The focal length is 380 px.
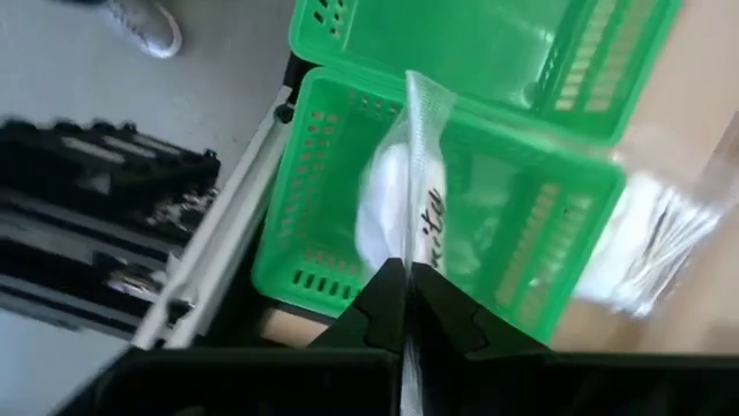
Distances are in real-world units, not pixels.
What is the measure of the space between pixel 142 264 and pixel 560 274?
24.2 centimetres

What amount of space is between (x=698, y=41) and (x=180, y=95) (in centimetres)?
113.4

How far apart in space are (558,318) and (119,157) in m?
0.33

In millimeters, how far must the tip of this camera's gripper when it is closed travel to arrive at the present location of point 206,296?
95

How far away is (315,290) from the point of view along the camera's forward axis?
0.20 meters

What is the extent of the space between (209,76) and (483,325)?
114.9 cm

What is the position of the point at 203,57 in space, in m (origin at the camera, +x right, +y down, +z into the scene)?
(-0.459, -0.421, 1.027)

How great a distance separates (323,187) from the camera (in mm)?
223

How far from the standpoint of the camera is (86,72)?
1.05 m

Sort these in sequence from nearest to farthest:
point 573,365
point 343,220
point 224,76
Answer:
point 573,365, point 343,220, point 224,76

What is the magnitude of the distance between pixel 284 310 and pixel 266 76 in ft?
3.08

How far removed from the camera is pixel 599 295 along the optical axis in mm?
223

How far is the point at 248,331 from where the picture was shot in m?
0.19

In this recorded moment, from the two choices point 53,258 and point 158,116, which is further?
point 158,116

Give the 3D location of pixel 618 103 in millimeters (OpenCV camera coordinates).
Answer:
(110, -47, 165)

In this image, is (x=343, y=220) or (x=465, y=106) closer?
(x=465, y=106)

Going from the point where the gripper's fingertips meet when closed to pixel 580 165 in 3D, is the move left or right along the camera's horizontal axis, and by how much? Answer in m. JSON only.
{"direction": "right", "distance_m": 0.085}

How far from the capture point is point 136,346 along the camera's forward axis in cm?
14.4

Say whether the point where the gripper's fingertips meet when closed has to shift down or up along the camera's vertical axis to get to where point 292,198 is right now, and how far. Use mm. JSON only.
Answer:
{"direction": "up", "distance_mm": 24}

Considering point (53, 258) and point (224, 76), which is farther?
point (224, 76)

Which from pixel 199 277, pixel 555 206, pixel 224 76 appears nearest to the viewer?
pixel 199 277

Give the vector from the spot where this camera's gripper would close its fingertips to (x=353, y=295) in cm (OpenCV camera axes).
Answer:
(-1.9, 2.8, 9.5)

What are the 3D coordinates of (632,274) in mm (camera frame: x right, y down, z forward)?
(156, 38, 221)

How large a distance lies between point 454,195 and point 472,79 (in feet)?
0.23

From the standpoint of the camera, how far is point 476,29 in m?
0.21

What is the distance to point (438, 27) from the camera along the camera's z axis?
0.685 ft

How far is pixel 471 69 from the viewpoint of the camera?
8.40 inches
